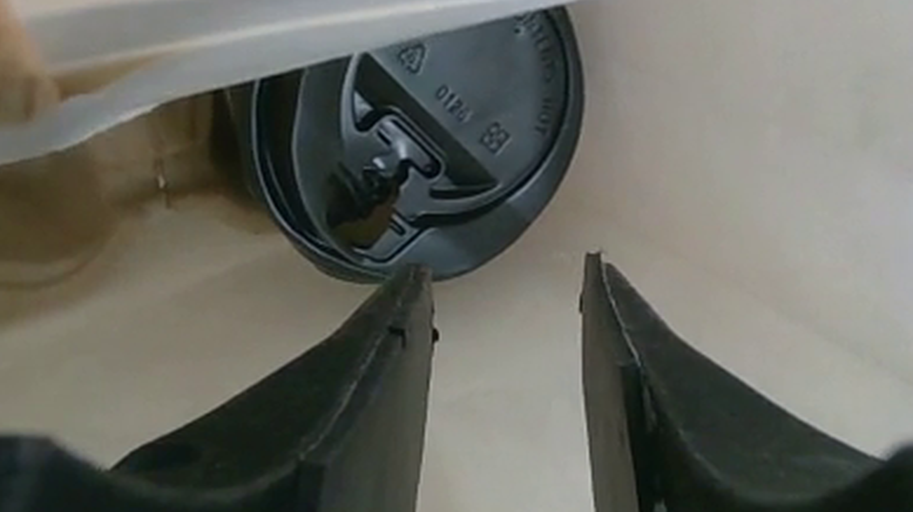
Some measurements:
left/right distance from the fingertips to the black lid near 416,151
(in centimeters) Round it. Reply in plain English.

With respect to the gripper tips, the lateral displacement of the black lid near 416,151 is 2 centimeters left.

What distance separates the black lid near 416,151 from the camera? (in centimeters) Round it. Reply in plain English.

In this image, the depth of the black lid near 416,151 is roughly 22 centimeters.

